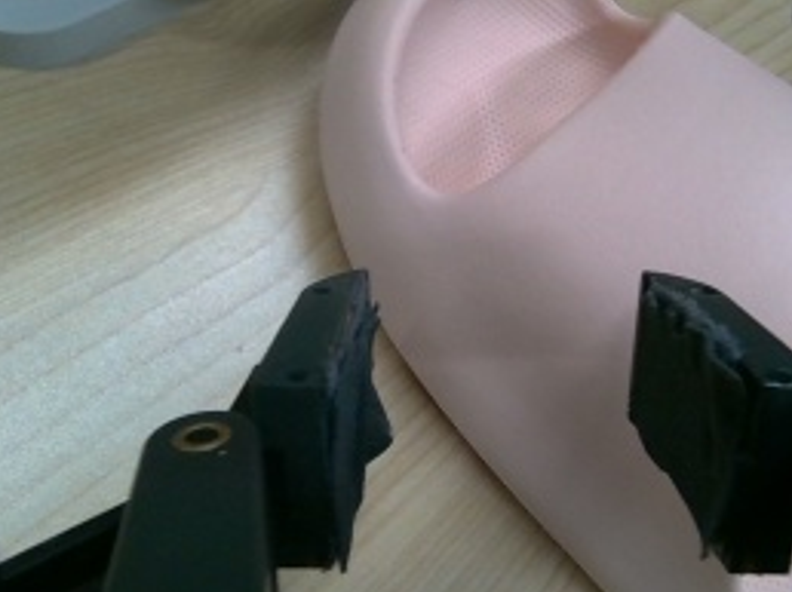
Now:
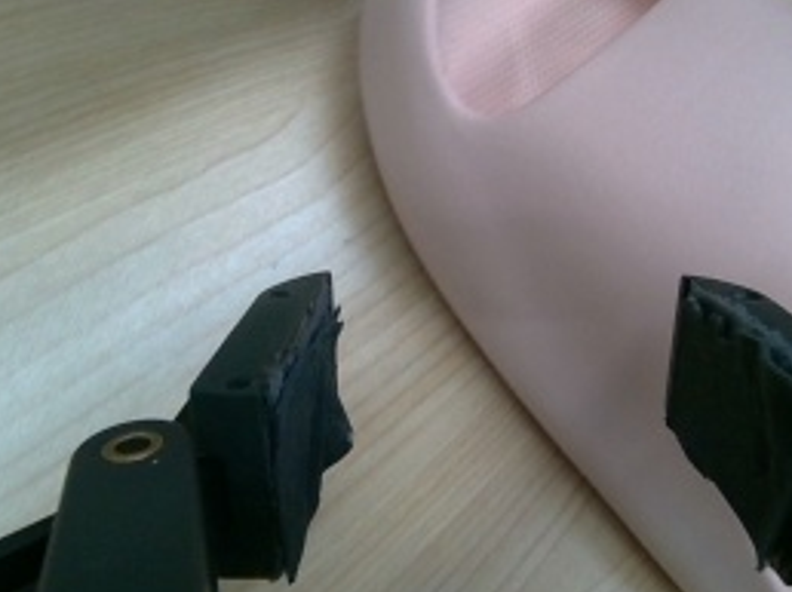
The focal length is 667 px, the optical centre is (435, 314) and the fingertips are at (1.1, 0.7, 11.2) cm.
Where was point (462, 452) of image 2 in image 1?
[440, 532]
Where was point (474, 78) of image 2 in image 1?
[436, 150]
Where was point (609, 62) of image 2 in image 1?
[577, 131]
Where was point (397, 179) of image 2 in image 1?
[361, 255]
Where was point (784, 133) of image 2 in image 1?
[752, 208]
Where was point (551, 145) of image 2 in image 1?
[516, 224]
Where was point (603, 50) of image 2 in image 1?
[571, 116]
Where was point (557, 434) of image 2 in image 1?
[532, 506]
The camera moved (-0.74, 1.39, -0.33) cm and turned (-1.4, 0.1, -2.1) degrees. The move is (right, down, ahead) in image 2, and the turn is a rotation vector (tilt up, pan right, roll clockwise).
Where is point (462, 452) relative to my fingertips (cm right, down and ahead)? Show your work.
Match in image 1: (440, 532)
Lens distortion: small
With the camera's turn undone = (440, 532) rotated by (1.4, -0.1, 2.1) degrees = (431, 514)
Disparity in y = 514 - 452 = 62 px
Pixels from centre = 514 - 314 = 200 px
Depth = (focal length * move down - pixels from centre * move ahead) / disparity = (667 * 1.39 - 200 * (-0.33)) / 62 = (927.13 - (-66)) / 62 = 993.13 / 62 = 16.0 cm
Right of the camera = (x - centre x) * depth / focal length = (462 - 435) * 16.0 / 667 = 0.6 cm
Down from the camera = (y - centre y) * depth / focal length = (452 - 314) * 16.0 / 667 = 3.3 cm
From the fingertips = (right, down, depth) - fingertips = (0.6, 3.3, 16.0) - (1.1, 0.7, 11.2) = (-0.5, 2.6, 4.8) cm
If I closed now, would that point be between the fingertips? no
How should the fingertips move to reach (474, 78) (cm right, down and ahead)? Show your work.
Match in image 1: (436, 150)
Lens distortion: small
With the camera's turn undone = (436, 150) rotated by (1.4, -0.1, 2.1) degrees = (441, 133)
Disparity in y = 133 - 78 = 55 px
Pixels from centre = 133 - 314 = -181 px
Depth = (focal length * move down - pixels from centre * move ahead) / disparity = (667 * 1.39 - (-181) * (-0.33)) / 55 = (927.13 - 59.73) / 55 = 867.4 / 55 = 15.8 cm
Right of the camera = (x - centre x) * depth / focal length = (474 - 435) * 15.8 / 667 = 0.9 cm
Down from the camera = (y - centre y) * depth / focal length = (78 - 314) * 15.8 / 667 = -5.6 cm
From the fingertips = (right, down, depth) - fingertips = (0.9, -5.6, 15.8) - (1.1, 0.7, 11.2) = (-0.2, -6.3, 4.6) cm
If I closed now, would that point be between the fingertips? no
